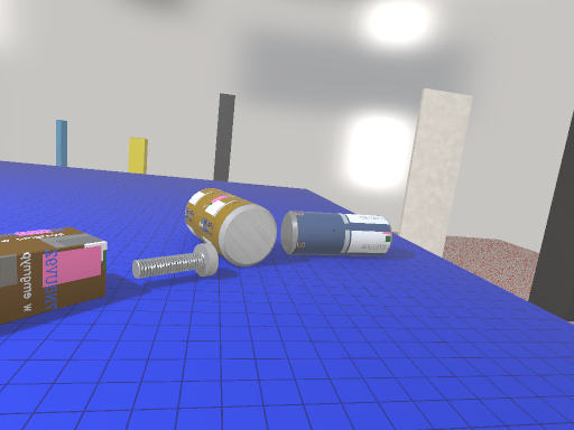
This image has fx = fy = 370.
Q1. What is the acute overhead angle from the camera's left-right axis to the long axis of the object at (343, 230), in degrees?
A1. 18°.

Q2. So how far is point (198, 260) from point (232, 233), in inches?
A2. 1.8 in.

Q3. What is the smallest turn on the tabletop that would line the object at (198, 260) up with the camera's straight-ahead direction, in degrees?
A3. 46°.

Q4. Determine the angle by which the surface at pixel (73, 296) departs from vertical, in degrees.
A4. 0°.

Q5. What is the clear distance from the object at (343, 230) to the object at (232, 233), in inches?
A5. 1.2 in.

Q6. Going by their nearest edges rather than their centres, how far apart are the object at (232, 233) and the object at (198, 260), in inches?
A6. 0.6 in.

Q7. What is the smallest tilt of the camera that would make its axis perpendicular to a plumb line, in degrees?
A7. 10°.

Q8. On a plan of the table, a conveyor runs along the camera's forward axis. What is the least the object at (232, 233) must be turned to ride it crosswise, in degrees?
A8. 58°.

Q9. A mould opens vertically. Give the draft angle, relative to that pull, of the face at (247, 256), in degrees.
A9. 0°.

